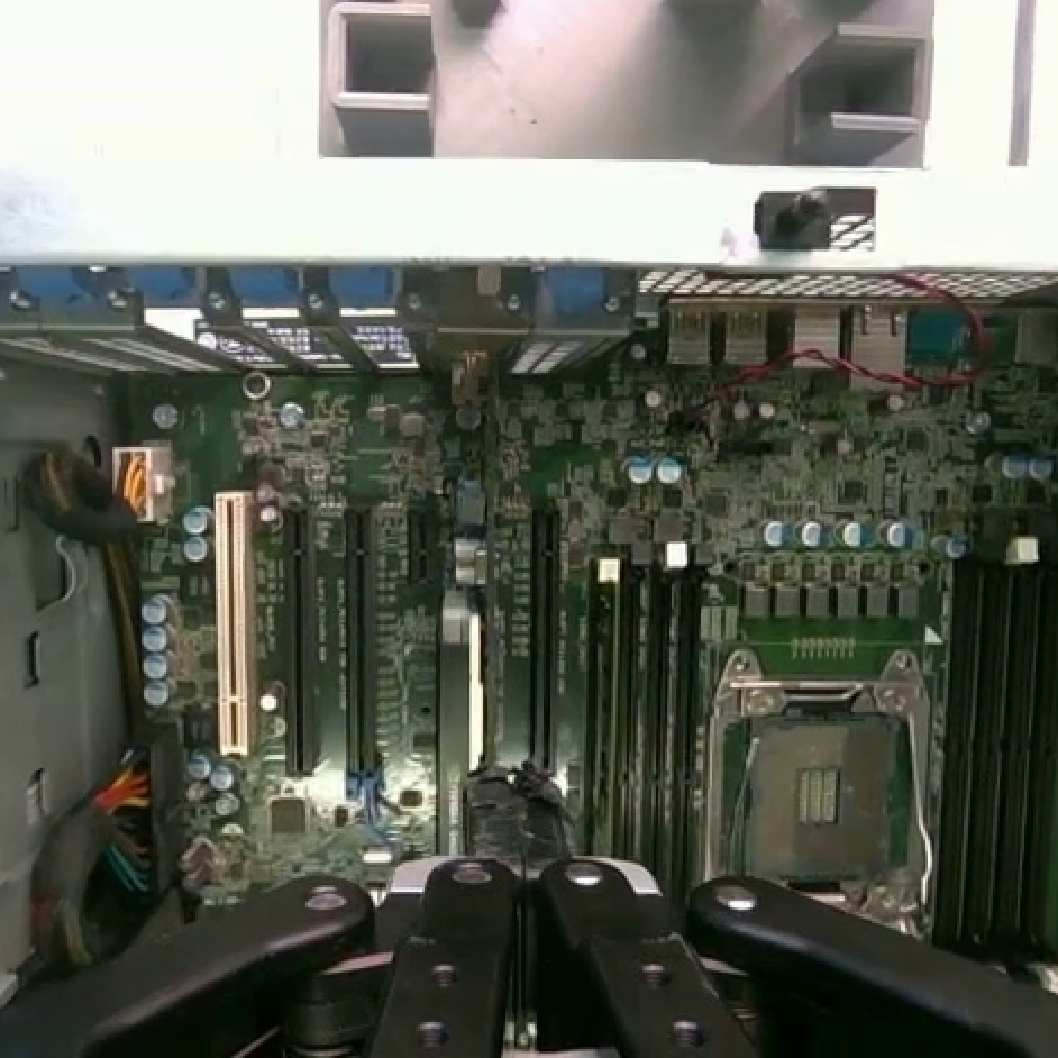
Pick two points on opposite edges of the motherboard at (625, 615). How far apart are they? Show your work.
Actual size ≈ 28.0 cm
Endpoints: (145, 607), (981, 622)
Apparent size = √((981 − 145)² + (622 − 607)²) = 836 px
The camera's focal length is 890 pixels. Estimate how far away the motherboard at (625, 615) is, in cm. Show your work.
Depth = focal length × actual size ÷ apparent size = 890 × 28.0 ÷ 836 = 29.8 cm
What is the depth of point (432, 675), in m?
0.300
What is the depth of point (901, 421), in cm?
29.5
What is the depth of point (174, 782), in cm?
29.2
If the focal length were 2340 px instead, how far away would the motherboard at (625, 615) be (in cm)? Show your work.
Depth = focal length × actual size ÷ apparent size = 2340 × 28.0 ÷ 836 = 78.4 cm
